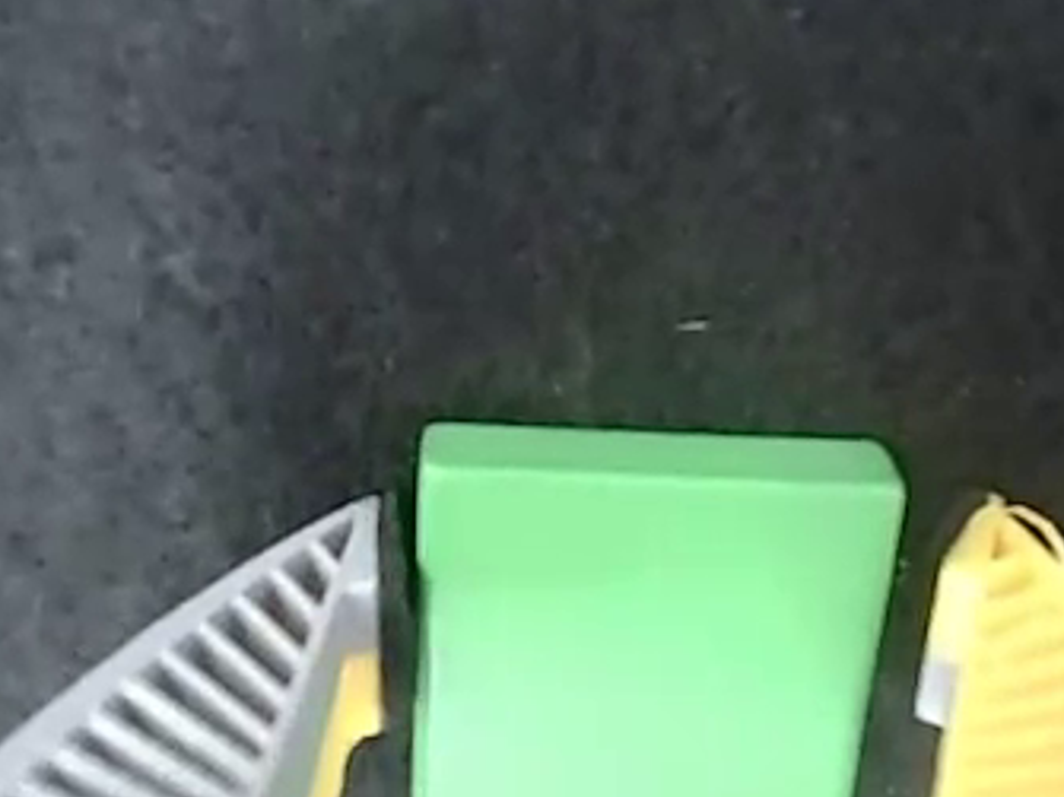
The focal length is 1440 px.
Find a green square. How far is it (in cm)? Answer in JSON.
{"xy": [649, 639], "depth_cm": 10.5}
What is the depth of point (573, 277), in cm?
10.2
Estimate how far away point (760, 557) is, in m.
0.102
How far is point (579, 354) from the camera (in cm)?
10.4
